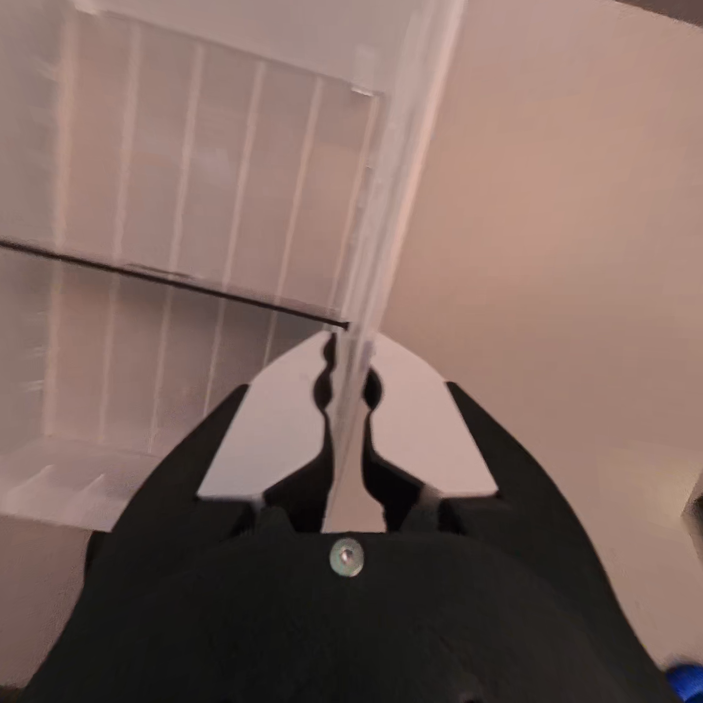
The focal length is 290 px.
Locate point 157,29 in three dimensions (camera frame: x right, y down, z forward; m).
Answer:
(-0.109, -0.181, 0.165)

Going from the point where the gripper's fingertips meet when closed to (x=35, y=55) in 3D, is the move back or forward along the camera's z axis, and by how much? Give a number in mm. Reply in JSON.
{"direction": "forward", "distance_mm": 21}

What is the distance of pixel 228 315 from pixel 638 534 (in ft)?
1.187

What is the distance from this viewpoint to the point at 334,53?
6.69 inches

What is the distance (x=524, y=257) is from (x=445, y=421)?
0.165 m

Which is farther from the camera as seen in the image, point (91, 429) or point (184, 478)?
point (91, 429)

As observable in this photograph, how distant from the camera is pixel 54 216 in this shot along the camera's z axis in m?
0.182

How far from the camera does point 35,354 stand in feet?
0.649

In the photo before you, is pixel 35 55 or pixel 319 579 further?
pixel 35 55

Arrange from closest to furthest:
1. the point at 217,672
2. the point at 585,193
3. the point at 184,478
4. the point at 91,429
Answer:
the point at 217,672
the point at 184,478
the point at 585,193
the point at 91,429

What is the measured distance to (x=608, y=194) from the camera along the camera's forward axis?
189mm

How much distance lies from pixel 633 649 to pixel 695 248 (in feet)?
0.877

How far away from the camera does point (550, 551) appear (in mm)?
54

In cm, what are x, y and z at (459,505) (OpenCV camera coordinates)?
(2.3, 3.3, 6.2)

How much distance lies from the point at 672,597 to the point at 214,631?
46.3 centimetres

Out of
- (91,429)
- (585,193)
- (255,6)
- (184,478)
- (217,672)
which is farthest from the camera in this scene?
(91,429)

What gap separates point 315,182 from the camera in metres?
0.183

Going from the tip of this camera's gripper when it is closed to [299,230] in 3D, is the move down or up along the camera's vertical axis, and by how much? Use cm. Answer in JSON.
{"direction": "up", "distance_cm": 7.1}

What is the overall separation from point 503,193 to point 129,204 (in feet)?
0.767

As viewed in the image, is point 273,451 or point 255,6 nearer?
point 273,451

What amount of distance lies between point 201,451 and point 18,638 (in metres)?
0.359

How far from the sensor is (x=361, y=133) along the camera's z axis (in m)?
0.178

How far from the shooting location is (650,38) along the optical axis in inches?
6.82

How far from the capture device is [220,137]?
0.579ft

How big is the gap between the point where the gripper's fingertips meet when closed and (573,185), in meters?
0.178

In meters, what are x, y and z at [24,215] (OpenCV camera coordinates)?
(-0.201, -0.084, 0.182)

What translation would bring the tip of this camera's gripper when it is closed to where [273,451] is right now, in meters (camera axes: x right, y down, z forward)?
(-0.018, 0.032, -0.072)
